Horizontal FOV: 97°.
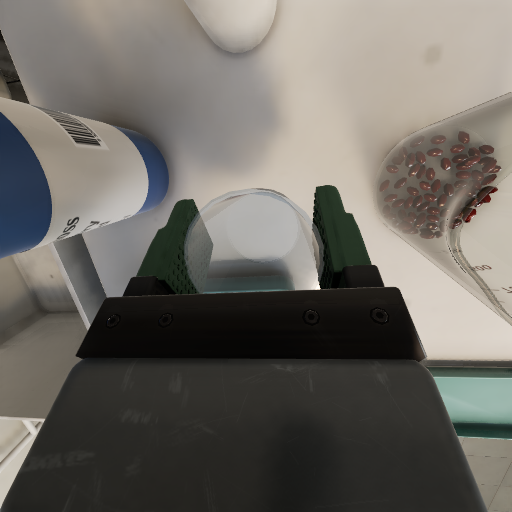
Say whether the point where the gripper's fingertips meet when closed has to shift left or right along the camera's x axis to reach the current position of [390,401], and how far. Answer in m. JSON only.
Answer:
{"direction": "right", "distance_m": 0.028}

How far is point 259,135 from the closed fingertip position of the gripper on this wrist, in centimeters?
12.2

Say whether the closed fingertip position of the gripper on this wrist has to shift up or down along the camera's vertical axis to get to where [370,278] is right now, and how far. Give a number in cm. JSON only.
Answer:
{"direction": "down", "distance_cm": 2.8}

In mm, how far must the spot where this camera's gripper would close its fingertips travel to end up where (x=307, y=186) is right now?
115

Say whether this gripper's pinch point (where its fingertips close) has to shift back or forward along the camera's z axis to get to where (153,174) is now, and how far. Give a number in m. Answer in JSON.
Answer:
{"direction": "forward", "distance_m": 0.070}

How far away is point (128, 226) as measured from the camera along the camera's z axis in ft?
0.850

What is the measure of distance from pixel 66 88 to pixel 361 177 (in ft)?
0.965

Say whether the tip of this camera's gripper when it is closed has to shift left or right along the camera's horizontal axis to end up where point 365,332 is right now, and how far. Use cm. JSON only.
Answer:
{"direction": "right", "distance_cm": 2.7}

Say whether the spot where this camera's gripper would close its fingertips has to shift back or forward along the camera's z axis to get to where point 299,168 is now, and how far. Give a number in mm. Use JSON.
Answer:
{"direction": "forward", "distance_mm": 86}

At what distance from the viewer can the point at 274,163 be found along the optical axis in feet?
0.711

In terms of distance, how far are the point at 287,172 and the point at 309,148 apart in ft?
0.094

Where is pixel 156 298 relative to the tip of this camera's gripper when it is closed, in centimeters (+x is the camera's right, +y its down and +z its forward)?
(-3.3, 3.5, -5.6)

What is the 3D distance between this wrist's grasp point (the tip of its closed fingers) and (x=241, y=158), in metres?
0.117

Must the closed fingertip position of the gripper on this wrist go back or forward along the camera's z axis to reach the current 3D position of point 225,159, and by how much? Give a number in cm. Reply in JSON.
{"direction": "forward", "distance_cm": 9.1}

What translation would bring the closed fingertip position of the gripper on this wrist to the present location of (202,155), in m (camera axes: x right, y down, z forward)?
(-0.054, -0.079, 0.092)

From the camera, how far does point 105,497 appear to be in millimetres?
44

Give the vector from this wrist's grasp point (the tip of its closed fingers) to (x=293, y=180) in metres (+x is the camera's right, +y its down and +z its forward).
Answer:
(0.036, -0.053, 0.091)

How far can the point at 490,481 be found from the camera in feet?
5.309

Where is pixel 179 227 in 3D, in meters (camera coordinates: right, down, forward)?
(-0.036, -0.014, 0.106)

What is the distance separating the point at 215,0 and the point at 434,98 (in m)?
0.181
